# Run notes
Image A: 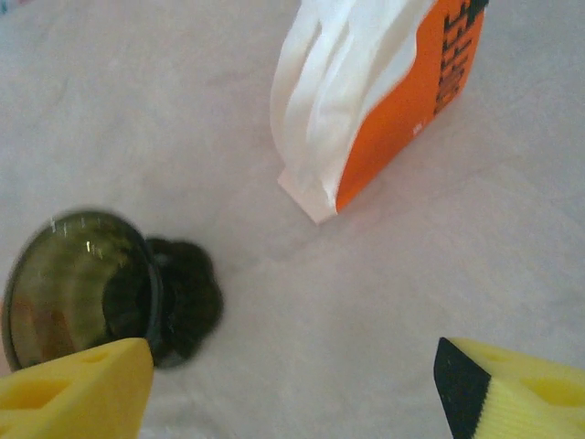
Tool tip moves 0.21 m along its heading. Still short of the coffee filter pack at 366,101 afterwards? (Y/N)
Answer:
N.
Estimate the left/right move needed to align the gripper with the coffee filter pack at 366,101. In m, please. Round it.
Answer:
0.03 m to the right.
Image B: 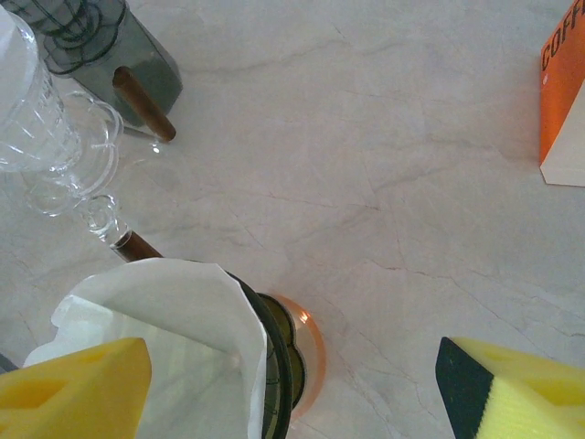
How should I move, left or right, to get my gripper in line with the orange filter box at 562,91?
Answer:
Right.
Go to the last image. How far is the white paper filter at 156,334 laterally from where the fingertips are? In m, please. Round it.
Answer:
0.07 m to the left.
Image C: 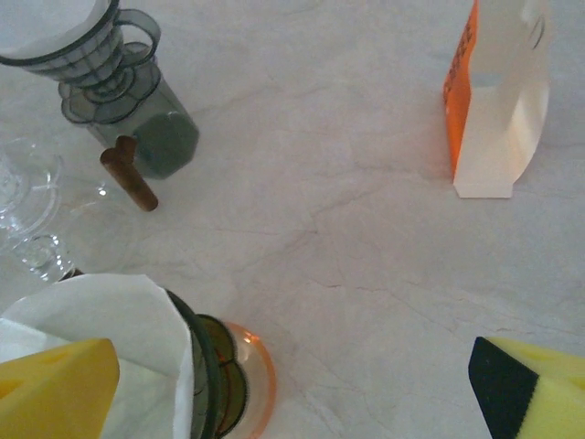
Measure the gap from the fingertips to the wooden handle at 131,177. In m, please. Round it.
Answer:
0.27 m.
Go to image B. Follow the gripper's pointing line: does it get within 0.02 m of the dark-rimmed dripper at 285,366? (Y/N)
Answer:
N.
